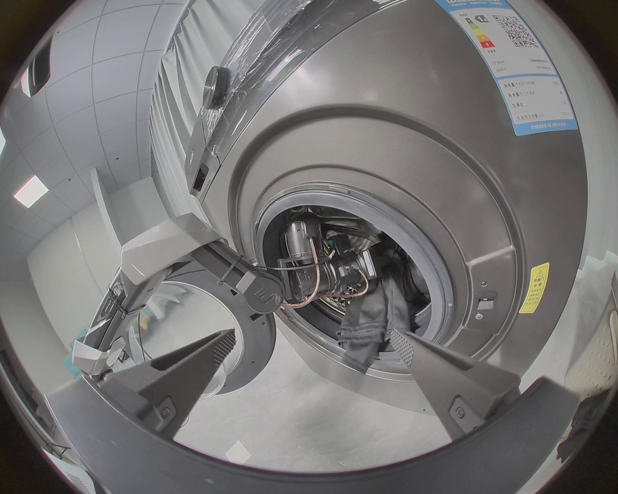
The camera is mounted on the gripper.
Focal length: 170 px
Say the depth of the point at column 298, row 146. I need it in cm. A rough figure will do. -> 15 cm.
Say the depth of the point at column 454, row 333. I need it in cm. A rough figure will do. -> 14 cm.
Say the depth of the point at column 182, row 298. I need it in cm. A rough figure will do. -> 31 cm.
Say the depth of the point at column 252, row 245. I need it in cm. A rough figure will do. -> 32 cm.
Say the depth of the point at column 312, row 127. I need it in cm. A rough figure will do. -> 13 cm.
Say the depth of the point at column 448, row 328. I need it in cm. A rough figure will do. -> 14 cm.
